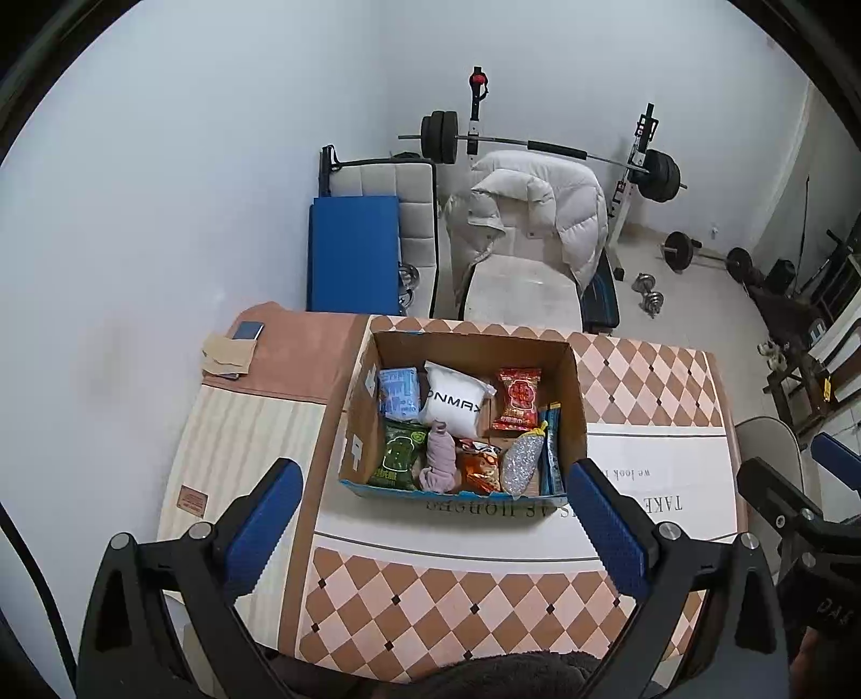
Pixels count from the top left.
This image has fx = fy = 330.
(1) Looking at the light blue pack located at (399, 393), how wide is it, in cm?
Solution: 7.1cm
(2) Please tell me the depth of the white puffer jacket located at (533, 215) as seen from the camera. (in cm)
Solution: 108.1cm
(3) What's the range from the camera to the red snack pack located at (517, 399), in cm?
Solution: 54.2cm
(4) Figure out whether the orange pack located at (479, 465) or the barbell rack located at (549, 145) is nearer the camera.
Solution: the orange pack
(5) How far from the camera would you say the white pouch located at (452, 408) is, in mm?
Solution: 521mm
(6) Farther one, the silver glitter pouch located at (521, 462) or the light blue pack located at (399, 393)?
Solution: the light blue pack
